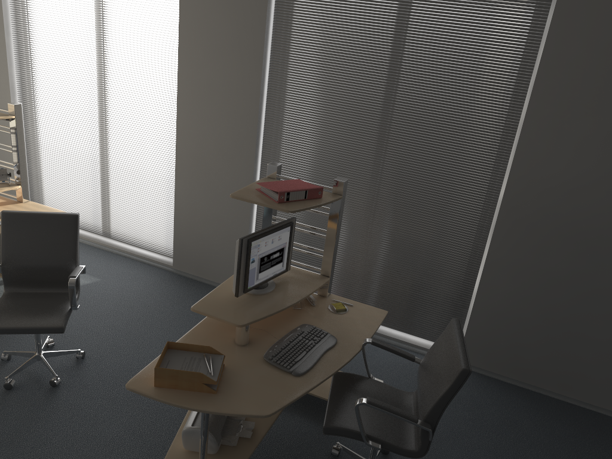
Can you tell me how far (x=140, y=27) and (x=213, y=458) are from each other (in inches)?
141

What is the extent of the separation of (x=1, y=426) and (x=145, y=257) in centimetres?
233

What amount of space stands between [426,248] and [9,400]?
3.12 meters

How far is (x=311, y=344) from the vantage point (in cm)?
306

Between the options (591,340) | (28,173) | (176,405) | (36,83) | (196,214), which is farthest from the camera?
(28,173)

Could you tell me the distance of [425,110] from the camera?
389cm

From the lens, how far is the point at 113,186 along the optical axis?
529 cm

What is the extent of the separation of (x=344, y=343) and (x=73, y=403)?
182cm

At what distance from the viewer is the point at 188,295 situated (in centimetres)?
485

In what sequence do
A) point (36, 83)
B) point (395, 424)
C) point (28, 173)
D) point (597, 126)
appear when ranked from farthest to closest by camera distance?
point (28, 173) > point (36, 83) > point (597, 126) > point (395, 424)

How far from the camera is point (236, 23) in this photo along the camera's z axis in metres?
4.18

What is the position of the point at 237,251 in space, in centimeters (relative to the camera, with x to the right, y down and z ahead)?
(-39, 12, 300)

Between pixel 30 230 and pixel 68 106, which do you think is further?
pixel 68 106

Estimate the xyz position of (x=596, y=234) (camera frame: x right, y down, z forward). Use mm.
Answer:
(1997, 35, 3640)

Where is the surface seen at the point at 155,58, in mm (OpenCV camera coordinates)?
(-1356, -1539, 4782)

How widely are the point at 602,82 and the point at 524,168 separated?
702 mm

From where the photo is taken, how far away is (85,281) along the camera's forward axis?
4.87 m

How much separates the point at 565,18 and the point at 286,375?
2.76 metres

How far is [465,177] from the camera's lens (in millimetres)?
3933

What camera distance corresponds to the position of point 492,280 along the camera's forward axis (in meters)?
4.02

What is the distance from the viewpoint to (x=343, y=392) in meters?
3.02

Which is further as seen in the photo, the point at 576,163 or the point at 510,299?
the point at 510,299
